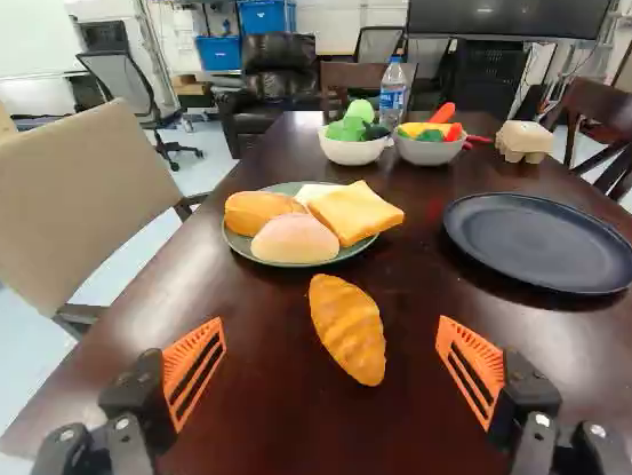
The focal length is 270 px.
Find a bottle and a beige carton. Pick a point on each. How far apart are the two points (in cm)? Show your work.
Bottle: pixel (393, 93), depth: about 67.6 cm
Beige carton: pixel (525, 141), depth: about 62.2 cm
Offset across the image: about 32.7 cm
Depth offset = 67.6 - 62.2 = 5.4 cm
Total distance = sqrt(offset across the image^2 + depth offset^2) = sqrt(32.7^2 + 5.4^2) = 33.1 cm
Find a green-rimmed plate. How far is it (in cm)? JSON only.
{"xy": [239, 244], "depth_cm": 39.9}
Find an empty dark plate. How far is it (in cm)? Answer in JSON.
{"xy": [543, 244], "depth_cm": 40.7}
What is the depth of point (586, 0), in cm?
214.0
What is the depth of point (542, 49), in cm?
297.5
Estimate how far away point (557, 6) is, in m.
2.23
